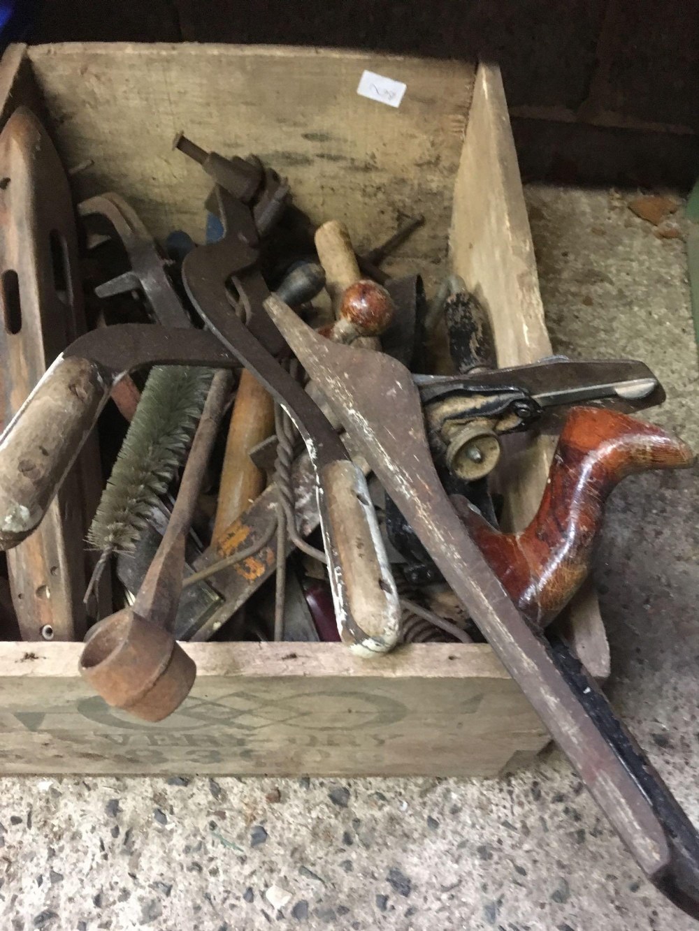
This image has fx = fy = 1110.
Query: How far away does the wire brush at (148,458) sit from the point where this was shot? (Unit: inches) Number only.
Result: 26.6
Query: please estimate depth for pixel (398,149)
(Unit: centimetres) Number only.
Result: 82.3
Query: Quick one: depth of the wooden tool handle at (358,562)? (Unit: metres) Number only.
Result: 0.539
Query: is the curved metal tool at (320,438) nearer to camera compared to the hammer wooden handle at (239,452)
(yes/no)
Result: yes
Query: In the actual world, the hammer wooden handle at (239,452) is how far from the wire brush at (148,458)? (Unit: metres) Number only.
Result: 0.061
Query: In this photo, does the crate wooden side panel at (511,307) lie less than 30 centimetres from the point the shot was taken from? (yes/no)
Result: no
